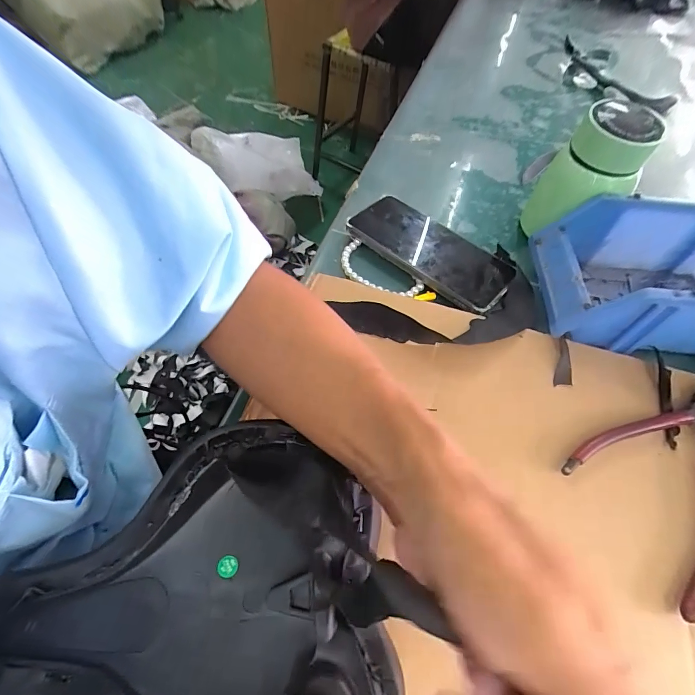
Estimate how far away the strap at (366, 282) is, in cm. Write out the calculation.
Opposite edges: (343, 249), (414, 297)
True span ~ 8.2 cm
Span in the image = sqrt((414 - 343)**2 + (297 - 249)**2) = 86 px
Focal length ~ 370 px
Distance = focal length * true span / span in the image = 370 * 8.2 / 86 = 35.3 cm
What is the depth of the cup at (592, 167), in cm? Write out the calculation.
Opposite edges: (628, 101), (527, 237)
True span ~ 16.0 cm
Span in the image = sqrt((628 - 527)**2 + (237 - 101)**2) = 169 px
Distance = focal length * true span / span in the image = 370 * 16.0 / 169 = 35.0 cm
